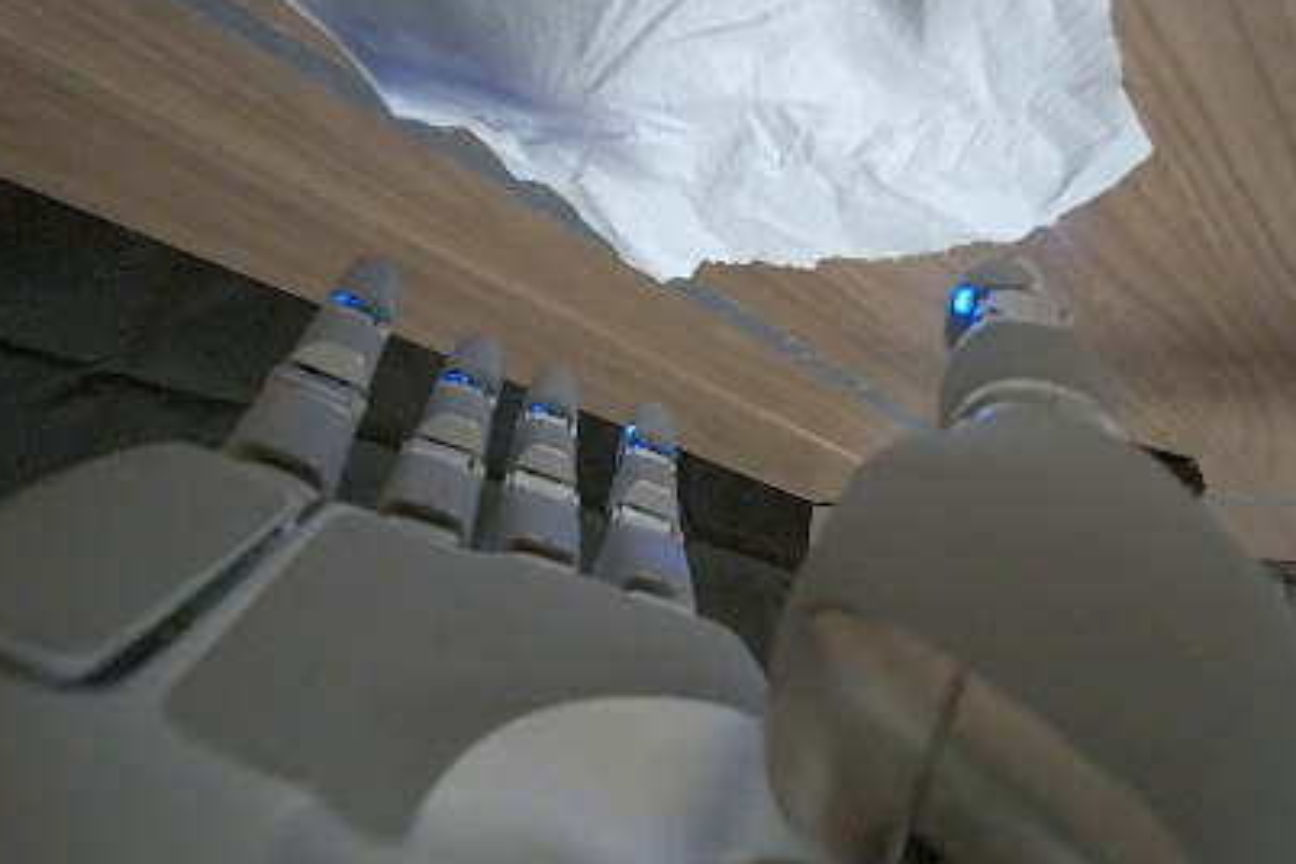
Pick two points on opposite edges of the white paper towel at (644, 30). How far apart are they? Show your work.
Physical span ~ 20.4 cm
Edge pixels: (327, 30), (1110, 30)
Apparent span = 1110 - 327 = 783 px
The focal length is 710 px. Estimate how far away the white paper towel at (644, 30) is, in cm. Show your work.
Depth = focal length * physical span / apparent span = 710 * 20.4 / 783 = 18.5 cm
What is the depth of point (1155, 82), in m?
0.175
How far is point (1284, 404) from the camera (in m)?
0.325
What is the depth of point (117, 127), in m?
0.293
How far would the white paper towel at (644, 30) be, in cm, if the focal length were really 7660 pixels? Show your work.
Depth = focal length * physical span / apparent span = 7660 * 20.4 / 783 = 199.6 cm
